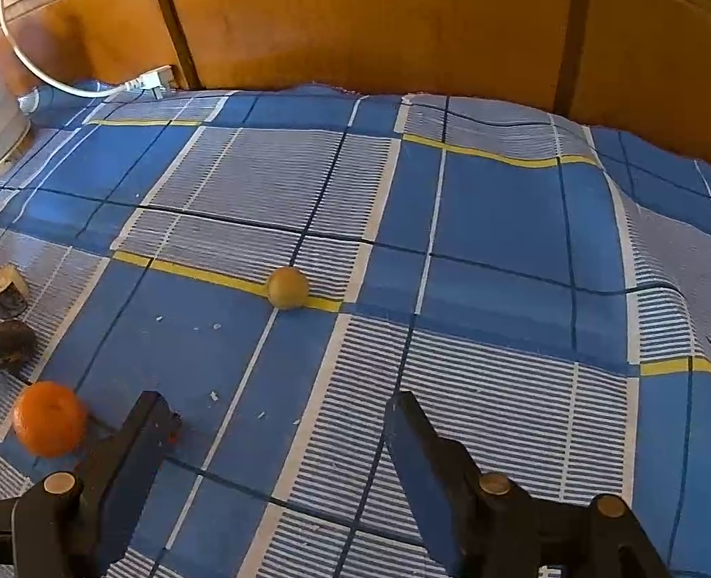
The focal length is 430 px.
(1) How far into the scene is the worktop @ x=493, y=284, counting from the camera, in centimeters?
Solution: roughly 24 centimeters
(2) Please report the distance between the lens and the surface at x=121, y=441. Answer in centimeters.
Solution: roughly 8 centimeters
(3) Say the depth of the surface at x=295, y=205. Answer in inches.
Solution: roughly 11 inches
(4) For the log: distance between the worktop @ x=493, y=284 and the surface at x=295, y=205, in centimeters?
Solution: roughly 14 centimeters
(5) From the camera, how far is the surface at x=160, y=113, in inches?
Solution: roughly 15 inches
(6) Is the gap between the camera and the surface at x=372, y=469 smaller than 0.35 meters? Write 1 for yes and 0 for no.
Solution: 1
